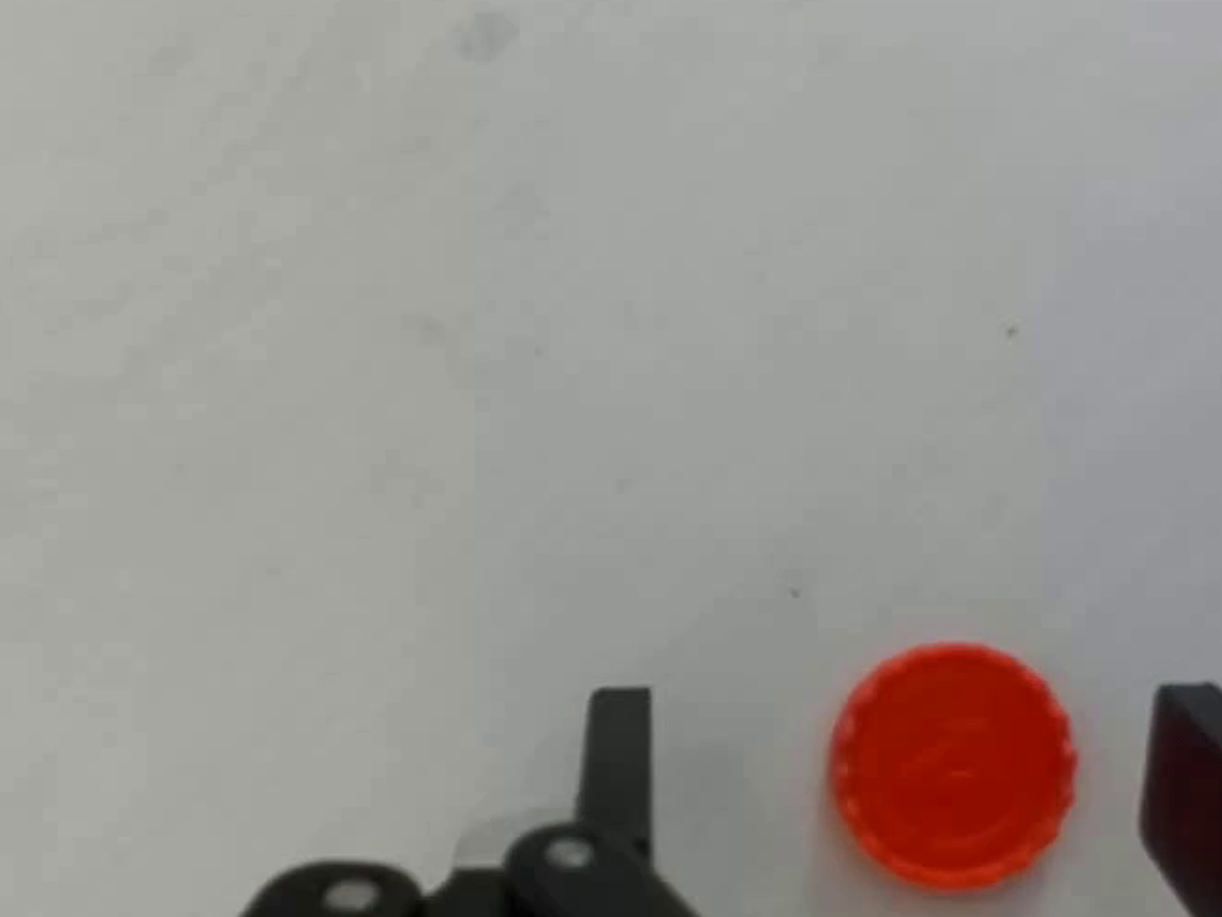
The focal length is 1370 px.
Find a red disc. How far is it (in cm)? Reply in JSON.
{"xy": [952, 766], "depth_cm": 17.8}
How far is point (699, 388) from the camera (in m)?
0.176
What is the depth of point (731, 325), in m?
0.177
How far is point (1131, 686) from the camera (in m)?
0.183
